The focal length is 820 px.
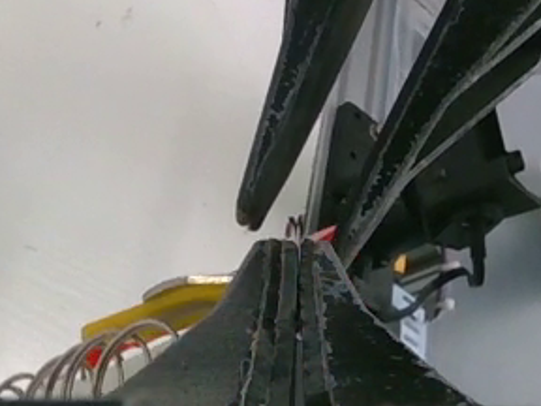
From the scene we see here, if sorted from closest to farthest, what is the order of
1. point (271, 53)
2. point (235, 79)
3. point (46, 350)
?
point (46, 350)
point (235, 79)
point (271, 53)

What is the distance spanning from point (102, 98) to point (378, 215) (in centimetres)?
34.6

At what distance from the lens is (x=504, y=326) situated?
0.692 m

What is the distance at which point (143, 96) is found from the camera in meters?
0.505

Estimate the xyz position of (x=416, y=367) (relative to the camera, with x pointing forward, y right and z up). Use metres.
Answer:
(0.087, 0.015, -0.017)

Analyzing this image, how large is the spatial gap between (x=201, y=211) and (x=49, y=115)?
108 mm

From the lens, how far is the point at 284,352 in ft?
0.309

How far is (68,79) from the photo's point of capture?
1.539 feet

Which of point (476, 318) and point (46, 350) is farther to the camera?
point (476, 318)

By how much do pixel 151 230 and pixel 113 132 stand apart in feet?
0.201

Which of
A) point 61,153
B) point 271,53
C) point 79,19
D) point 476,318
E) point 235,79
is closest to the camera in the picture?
point 61,153

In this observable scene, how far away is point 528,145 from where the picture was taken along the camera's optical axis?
0.471m

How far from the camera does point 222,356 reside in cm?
9.0

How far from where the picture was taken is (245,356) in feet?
0.296

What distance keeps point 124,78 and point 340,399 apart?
0.445 metres

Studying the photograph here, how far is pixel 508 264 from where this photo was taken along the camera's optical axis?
73.7cm

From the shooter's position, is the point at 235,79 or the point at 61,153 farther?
the point at 235,79

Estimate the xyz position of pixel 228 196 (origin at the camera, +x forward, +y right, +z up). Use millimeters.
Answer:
(524, -27, 5)

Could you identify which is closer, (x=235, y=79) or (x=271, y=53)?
(x=235, y=79)

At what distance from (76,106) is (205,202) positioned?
3.87 inches

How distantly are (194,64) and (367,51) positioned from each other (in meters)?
0.211

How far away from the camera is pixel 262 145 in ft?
0.527

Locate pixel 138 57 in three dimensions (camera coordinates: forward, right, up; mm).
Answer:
(513, -83, 92)
